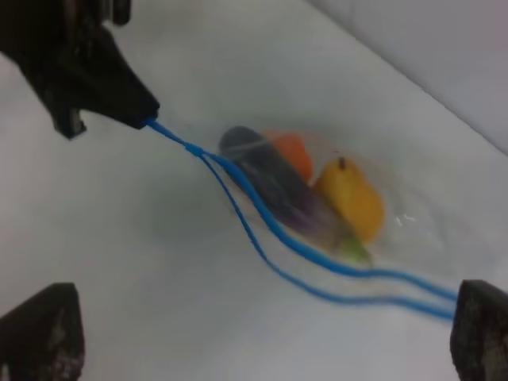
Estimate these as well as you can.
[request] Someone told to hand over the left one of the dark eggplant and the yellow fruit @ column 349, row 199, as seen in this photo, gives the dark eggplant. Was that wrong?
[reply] no
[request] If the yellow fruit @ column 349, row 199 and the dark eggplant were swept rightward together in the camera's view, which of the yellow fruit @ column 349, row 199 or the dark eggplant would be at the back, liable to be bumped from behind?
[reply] the dark eggplant
